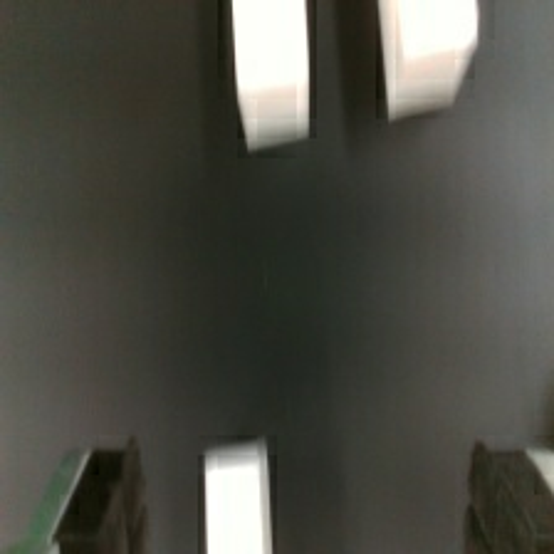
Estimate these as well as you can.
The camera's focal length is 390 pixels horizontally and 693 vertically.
How far off is pixel x=471, y=161 from whoever took this picture? [inches] Leave out the unit. 7.2
How far off is pixel x=174, y=179 from whoever took this picture? [inches] Leave out the unit. 7.6
How far off is pixel x=179, y=523 from whoever took this picture? [inches] Leave out the unit. 6.8
How far off is pixel x=416, y=354 from whoever took this picture? [inches] Leave out the unit. 6.8
How far off is pixel x=342, y=55 from whoever took this picture? [inches] Leave out the unit. 7.6
How far off is pixel x=8, y=127 from whoever took this picture? [inches] Leave out the unit. 8.0
Where along the depth axis is pixel x=243, y=129, counting from the camera? [inches] Leave out the unit. 7.6
